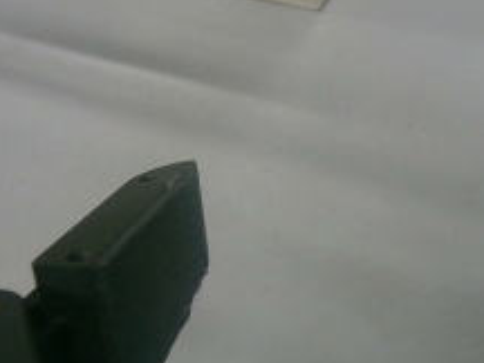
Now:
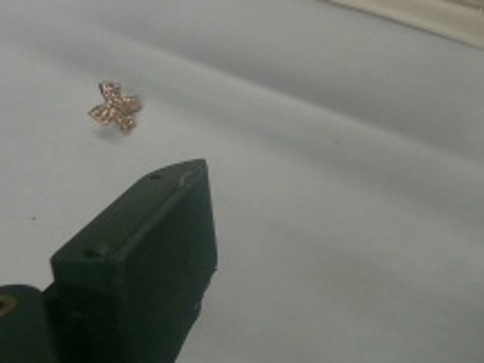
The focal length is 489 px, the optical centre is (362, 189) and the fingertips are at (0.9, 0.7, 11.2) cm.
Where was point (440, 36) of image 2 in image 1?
out of view
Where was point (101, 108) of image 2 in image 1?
out of view
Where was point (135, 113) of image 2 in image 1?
out of view
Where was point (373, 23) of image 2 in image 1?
out of view
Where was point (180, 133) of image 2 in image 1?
[12, 105]
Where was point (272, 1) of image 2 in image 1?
out of view
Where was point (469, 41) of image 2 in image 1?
out of view
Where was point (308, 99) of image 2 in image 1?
[130, 63]
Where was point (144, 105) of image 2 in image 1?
out of view
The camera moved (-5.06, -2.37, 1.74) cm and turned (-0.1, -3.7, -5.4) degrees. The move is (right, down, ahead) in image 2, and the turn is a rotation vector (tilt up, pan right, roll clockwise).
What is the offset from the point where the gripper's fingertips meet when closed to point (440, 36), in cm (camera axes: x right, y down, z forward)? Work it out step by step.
In image 1: out of view, so can't triangulate
Depth by eye ≈ 17.6 cm
Right of the camera = (x − centre x) × depth ÷ focal length = (440 − 362) × 17.6 ÷ 489 = 2.8 cm
Down from the camera = (y − centre y) × depth ÷ focal length = (36 − 189) × 17.6 ÷ 489 = -5.5 cm
From the fingertips = (right, down, depth) − fingertips = (2.8, -5.5, 17.6) − (0.9, 0.7, 11.2) = (1.9, -6.2, 6.4) cm
Between the fingers? no
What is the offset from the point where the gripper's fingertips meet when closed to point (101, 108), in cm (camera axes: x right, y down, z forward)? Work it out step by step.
In image 1: out of view, so can't triangulate
Depth by eye ≈ 15.8 cm
Right of the camera = (x − centre x) × depth ÷ focal length = (101 − 362) × 15.8 ÷ 489 = -8.4 cm
Down from the camera = (y − centre y) × depth ÷ focal length = (108 − 189) × 15.8 ÷ 489 = -2.6 cm
From the fingertips = (right, down, depth) − fingertips = (-8.4, -2.6, 15.8) − (0.9, 0.7, 11.2) = (-9.3, -3.3, 4.6) cm
Between the fingers? no
